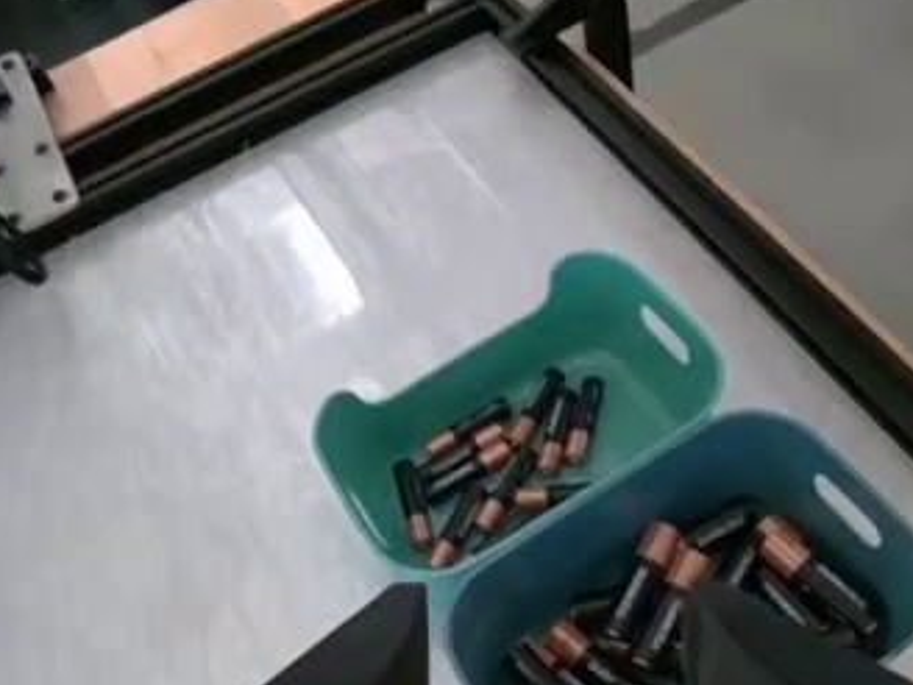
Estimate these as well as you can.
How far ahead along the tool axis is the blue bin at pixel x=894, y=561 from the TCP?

186 mm from the fingertips.

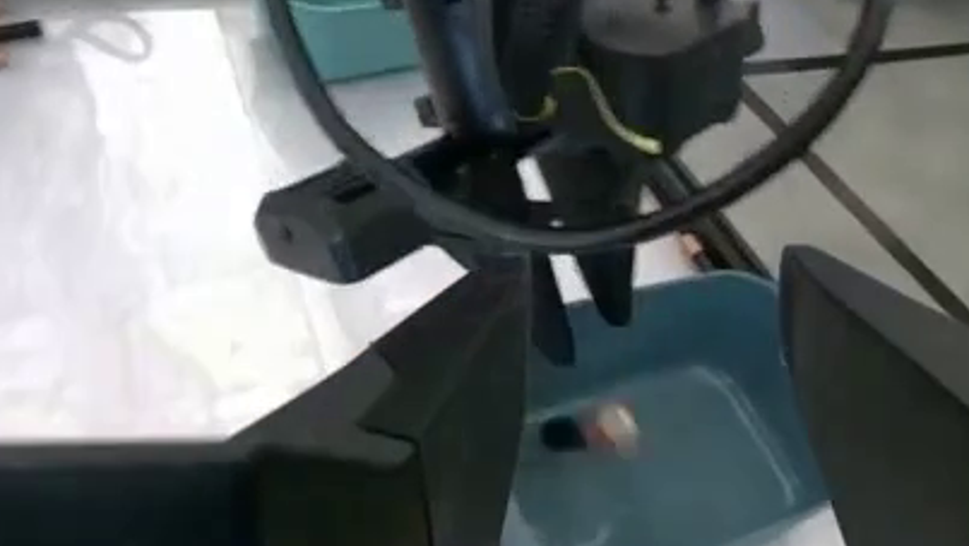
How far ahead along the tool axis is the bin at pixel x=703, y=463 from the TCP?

182 mm from the fingertips.

